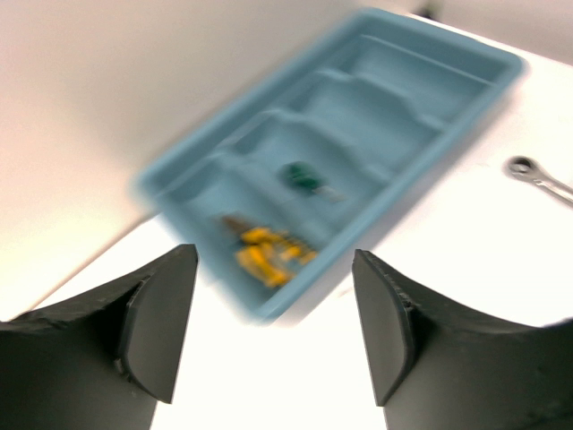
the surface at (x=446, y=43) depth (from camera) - 54.7 cm
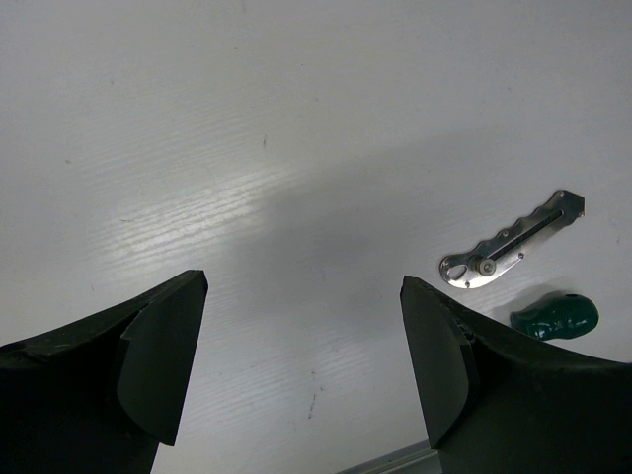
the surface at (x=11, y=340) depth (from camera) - 28.0 cm
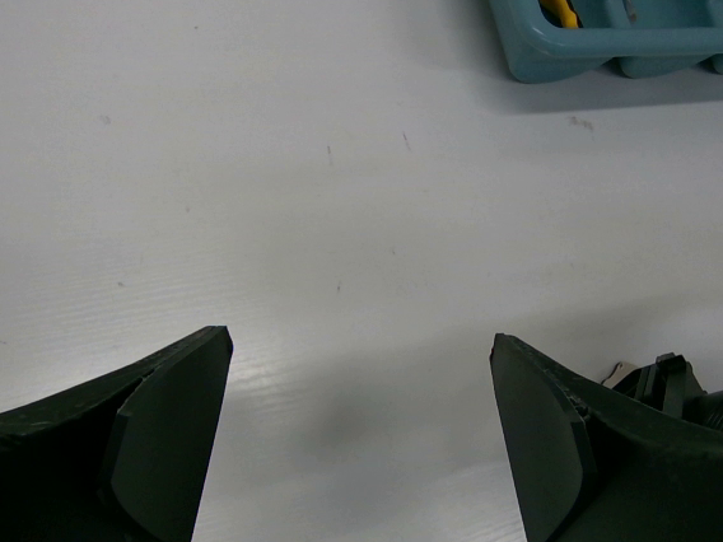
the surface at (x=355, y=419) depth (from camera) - 33.2 cm
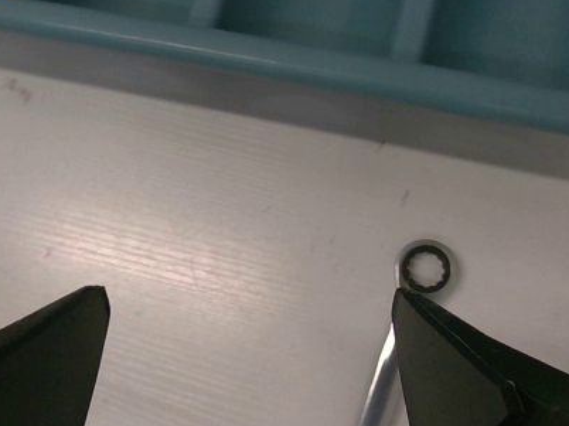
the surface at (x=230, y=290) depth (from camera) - 35.1 cm
